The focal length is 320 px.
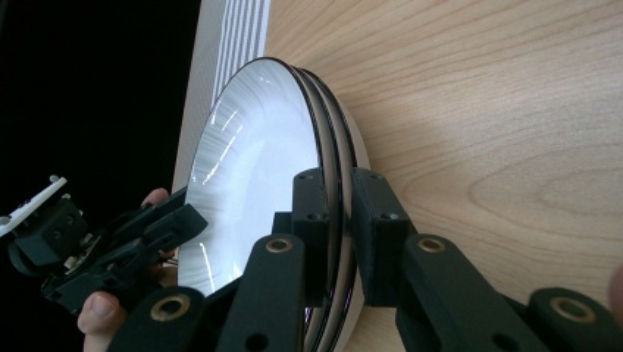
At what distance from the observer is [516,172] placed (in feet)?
0.344

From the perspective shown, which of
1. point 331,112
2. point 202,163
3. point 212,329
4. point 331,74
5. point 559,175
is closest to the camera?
point 212,329

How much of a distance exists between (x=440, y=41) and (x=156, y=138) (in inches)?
32.07

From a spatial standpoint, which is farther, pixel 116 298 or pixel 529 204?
pixel 116 298

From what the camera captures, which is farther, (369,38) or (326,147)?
(369,38)

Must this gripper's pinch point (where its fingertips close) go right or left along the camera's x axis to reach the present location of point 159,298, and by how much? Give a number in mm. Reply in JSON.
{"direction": "left", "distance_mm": 36}

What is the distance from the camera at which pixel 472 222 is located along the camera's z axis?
0.115 m

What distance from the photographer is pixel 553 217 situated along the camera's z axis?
0.095 metres

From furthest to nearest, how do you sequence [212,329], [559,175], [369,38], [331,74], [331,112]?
[331,74]
[369,38]
[331,112]
[559,175]
[212,329]

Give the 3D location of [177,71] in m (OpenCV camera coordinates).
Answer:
(-0.339, -0.270, 0.809)

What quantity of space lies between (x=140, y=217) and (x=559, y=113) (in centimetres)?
27.3

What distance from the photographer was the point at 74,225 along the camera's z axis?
0.785ft

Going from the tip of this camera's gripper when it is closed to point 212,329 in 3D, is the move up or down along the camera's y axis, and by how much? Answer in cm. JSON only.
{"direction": "down", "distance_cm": 2.1}

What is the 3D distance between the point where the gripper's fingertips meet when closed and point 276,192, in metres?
0.096

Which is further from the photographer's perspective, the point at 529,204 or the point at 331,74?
the point at 331,74

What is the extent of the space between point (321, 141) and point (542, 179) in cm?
7.1

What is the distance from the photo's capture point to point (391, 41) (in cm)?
16.1

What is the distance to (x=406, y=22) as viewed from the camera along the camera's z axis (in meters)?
0.154

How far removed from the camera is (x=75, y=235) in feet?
0.786

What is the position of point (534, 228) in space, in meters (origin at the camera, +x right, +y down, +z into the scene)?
(0.070, 0.016, 0.099)

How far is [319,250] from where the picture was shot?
0.077 m

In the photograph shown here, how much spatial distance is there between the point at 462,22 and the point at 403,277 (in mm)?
110

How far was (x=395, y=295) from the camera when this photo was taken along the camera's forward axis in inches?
3.06

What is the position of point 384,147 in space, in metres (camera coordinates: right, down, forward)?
(0.036, -0.014, 0.155)

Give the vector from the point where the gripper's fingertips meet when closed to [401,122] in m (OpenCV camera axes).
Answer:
(0.034, -0.034, 0.036)

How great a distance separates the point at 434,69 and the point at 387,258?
0.096 metres

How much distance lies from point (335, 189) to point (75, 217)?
0.236m
